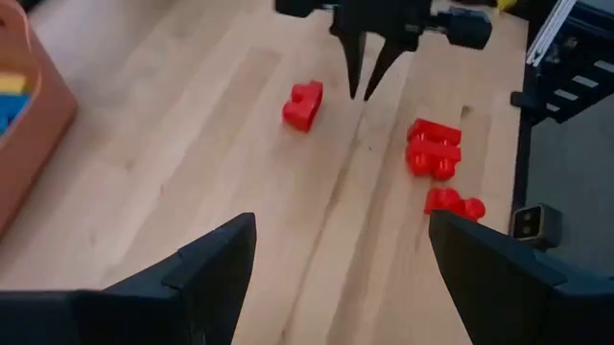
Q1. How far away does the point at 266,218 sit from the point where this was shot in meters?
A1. ~0.365 meters

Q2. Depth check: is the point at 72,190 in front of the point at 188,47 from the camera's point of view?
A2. yes

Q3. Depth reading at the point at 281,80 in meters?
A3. ~0.442 meters

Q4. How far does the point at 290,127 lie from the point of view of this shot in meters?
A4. ~0.415 meters

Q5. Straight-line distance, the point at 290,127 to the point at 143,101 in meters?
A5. ~0.194 meters

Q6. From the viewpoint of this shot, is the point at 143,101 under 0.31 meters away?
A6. no

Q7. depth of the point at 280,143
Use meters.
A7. ~0.405 meters

